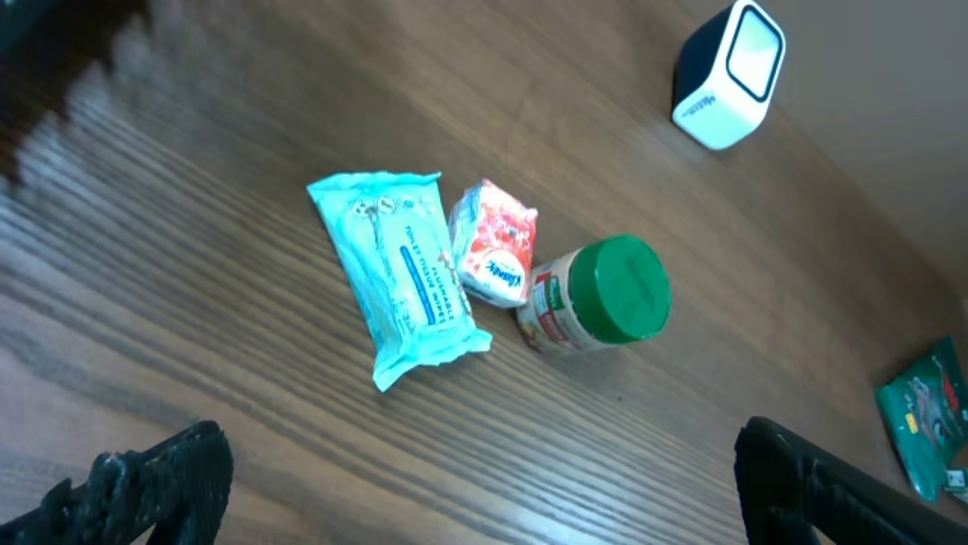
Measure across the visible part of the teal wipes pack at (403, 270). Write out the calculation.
Real size ≈ 12.0 cm
Edges: (370, 172), (436, 364)
Size in the image = √((436 - 370)² + (364 - 172)²) = 203 px
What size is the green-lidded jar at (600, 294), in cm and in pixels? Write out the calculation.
Real size ≈ 9.9 cm
Edges: (518, 315), (666, 278)
Size in the image = √((666 - 518)² + (315 - 278)²) = 153 px
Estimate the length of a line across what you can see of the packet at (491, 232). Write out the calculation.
Real size ≈ 7.5 cm
Edges: (482, 298), (498, 187)
Size in the image = √((498 - 482)² + (298 - 187)²) = 112 px
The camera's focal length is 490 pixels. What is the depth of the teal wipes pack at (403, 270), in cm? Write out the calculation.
Distance = focal length · real size / size in the image = 490 · 12.0 / 203 = 29.0 cm
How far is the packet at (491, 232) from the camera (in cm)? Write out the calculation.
Distance = focal length · real size / size in the image = 490 · 7.5 / 112 = 32.8 cm
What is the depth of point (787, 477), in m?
0.08
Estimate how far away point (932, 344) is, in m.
0.76
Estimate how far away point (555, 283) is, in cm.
30.9
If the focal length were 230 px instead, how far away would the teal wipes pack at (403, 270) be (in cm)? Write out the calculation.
Distance = focal length · real size / size in the image = 230 · 12.0 / 203 = 13.6 cm
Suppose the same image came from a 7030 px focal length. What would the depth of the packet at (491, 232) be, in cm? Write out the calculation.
Distance = focal length · real size / size in the image = 7030 · 7.5 / 112 = 470.8 cm
